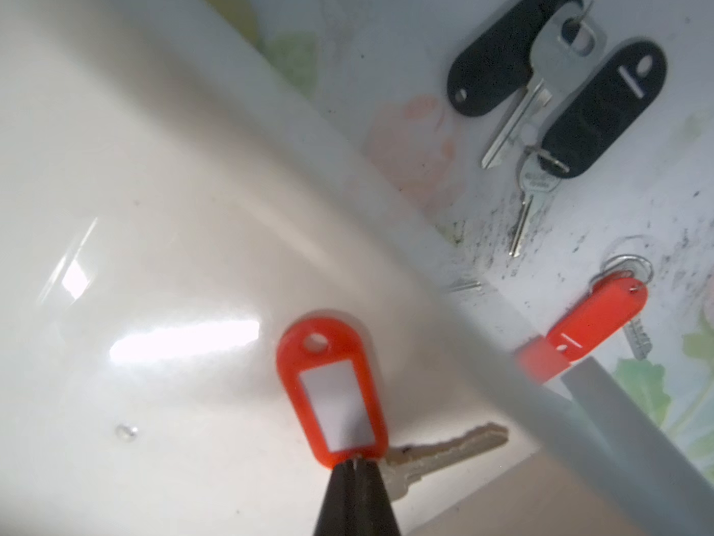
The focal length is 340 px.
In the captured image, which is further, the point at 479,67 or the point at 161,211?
the point at 479,67

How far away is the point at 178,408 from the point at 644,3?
0.621ft

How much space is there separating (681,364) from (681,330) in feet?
0.066

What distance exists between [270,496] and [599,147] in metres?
0.166

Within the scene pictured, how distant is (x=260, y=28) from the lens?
0.125m

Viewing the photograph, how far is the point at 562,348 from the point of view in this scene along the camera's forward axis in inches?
6.67

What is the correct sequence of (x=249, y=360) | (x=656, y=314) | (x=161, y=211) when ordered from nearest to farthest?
(x=161, y=211) < (x=249, y=360) < (x=656, y=314)

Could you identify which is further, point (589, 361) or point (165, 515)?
point (589, 361)

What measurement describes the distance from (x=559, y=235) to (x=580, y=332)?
0.047 meters

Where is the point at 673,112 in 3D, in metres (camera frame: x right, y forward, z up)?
(0.119, 0.134, 0.054)

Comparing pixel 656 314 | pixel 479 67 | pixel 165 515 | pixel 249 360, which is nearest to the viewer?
pixel 249 360

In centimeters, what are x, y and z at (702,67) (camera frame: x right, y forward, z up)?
(12.3, 12.9, 6.7)

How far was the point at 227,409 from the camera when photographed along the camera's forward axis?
3.56 inches

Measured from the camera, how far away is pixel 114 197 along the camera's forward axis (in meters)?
0.061

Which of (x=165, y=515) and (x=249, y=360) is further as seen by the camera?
(x=165, y=515)

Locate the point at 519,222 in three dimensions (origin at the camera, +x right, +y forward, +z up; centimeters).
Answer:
(6.9, 15.0, 1.8)

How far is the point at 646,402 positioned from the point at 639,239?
0.091 meters

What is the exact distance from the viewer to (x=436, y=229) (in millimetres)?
152

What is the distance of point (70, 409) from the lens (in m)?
0.083

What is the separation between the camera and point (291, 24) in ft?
0.409

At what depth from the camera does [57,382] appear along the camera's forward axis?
79mm

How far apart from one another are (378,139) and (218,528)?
142 mm

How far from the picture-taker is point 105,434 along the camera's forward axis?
0.289 ft
